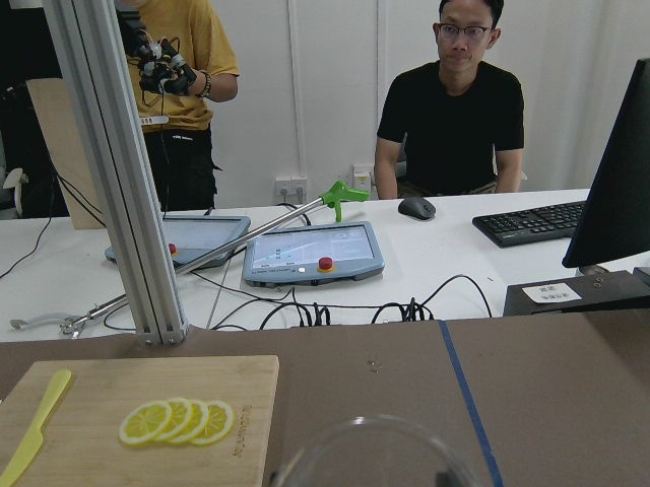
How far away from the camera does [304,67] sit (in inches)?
92.34

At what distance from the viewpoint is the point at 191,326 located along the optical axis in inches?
26.77

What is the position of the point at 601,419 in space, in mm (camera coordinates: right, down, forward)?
(304, 196, 516)

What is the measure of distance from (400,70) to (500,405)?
211.3 cm

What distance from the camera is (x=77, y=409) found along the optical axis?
1.784ft

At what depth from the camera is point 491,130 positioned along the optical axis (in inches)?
58.63

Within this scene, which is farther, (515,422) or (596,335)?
(596,335)

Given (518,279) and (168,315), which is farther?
(518,279)

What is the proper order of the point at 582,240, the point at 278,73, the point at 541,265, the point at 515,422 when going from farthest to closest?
1. the point at 278,73
2. the point at 541,265
3. the point at 582,240
4. the point at 515,422

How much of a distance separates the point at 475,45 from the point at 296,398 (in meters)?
1.17

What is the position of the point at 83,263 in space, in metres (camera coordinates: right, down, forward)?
(-0.562, 0.050, 1.089)

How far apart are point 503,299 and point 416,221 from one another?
1.172ft

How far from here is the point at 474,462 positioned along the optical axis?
0.48 metres

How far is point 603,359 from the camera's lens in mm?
593

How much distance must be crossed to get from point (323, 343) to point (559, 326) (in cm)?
32.8

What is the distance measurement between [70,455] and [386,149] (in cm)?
128.9

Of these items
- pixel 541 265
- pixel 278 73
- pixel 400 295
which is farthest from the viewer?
pixel 278 73

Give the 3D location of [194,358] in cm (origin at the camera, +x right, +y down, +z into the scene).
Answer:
(-17.0, 15.1, 60.5)

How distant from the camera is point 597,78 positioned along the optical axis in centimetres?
206.8

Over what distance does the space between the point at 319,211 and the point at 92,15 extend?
811 mm

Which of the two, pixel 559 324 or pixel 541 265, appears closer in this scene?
pixel 559 324

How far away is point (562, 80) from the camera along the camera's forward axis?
2227mm

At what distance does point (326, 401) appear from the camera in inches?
22.01
